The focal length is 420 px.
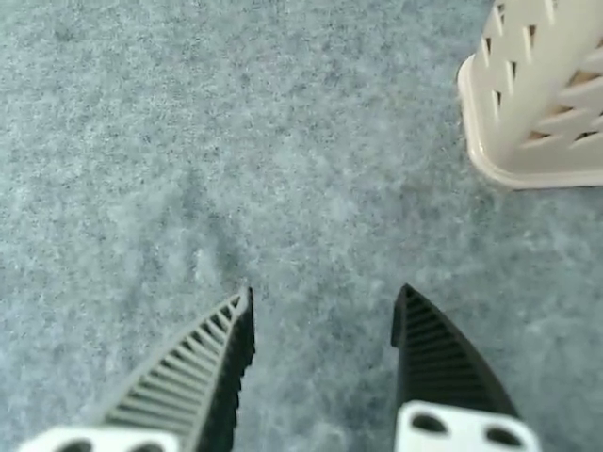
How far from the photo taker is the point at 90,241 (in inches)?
7.58

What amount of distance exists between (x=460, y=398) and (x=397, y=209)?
10.6 cm

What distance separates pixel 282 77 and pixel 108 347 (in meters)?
0.15

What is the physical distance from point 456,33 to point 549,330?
14.3 cm

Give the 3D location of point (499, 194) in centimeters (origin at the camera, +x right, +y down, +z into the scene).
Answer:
(8.2, -1.4, 17.6)

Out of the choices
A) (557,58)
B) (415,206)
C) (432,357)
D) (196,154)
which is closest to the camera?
(432,357)

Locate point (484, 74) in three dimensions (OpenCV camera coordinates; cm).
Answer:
(7.3, -6.0, 16.9)

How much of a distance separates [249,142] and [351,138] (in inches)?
1.89

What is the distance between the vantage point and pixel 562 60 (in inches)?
4.75

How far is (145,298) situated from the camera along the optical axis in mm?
179

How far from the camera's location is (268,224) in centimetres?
18.4

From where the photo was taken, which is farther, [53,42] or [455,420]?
[53,42]

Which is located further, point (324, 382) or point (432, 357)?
point (324, 382)

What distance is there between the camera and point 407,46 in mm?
209

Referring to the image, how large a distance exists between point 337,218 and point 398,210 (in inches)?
1.00

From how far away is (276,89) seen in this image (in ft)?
0.69

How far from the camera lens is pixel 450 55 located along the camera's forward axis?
0.670 feet

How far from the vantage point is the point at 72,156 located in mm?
211

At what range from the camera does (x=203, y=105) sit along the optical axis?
21.2 cm

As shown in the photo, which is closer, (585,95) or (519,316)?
(585,95)

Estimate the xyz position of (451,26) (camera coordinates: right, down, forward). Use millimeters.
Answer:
(75, -99, 210)

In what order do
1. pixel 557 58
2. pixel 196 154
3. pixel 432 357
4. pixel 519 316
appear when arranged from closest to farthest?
pixel 432 357
pixel 557 58
pixel 519 316
pixel 196 154

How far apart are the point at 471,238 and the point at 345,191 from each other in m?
0.06
